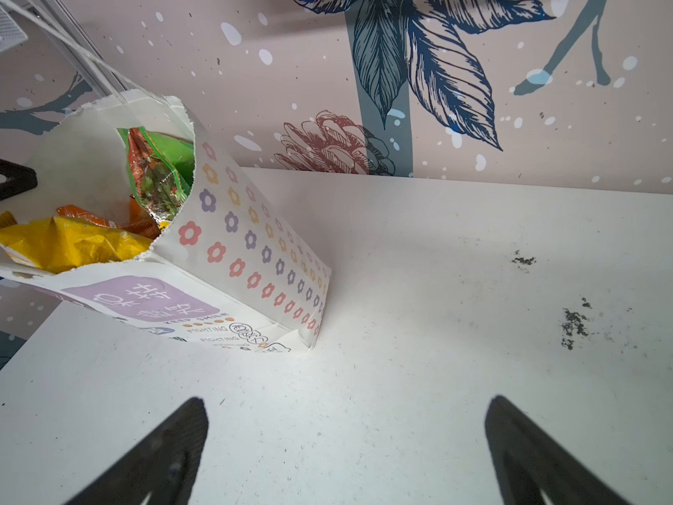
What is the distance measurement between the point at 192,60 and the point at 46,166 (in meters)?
0.366

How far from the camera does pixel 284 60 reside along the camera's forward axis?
1.535ft

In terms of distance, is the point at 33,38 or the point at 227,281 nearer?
the point at 227,281

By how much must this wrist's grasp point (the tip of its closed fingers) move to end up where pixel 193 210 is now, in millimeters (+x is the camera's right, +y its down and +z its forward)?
(-100, -76, 99)

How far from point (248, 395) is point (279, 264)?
191mm

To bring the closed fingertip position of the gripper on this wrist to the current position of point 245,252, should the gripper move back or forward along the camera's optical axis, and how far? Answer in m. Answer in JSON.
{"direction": "forward", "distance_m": 0.147}

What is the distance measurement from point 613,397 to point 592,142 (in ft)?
1.026

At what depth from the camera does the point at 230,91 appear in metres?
0.552

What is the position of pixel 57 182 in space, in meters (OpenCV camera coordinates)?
(-0.260, -0.061, 0.273)

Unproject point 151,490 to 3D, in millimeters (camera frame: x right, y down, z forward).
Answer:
(-46, 56, 73)

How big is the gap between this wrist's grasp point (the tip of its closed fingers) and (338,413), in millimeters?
269

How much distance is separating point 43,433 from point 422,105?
711 mm

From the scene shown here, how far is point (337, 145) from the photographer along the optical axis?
55.3cm

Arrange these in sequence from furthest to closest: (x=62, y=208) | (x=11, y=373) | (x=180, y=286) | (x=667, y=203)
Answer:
(x=11, y=373) → (x=667, y=203) → (x=62, y=208) → (x=180, y=286)

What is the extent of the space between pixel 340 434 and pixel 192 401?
277 mm

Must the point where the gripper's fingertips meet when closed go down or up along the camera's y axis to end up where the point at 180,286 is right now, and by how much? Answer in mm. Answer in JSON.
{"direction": "up", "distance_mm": 26}

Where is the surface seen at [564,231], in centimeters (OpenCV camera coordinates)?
(32.1, -2.8, 38.6)

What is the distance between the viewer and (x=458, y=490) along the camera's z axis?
270 millimetres

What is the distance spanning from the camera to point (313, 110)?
516 mm

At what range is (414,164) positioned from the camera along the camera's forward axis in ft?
1.700

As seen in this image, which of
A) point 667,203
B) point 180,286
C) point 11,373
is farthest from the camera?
point 11,373

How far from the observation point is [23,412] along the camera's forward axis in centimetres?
44.3

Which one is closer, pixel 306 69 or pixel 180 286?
pixel 180 286

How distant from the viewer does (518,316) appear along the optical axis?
0.341 meters

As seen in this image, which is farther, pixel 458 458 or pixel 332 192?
pixel 332 192

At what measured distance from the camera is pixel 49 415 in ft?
1.406

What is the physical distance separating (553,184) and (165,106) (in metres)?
0.539
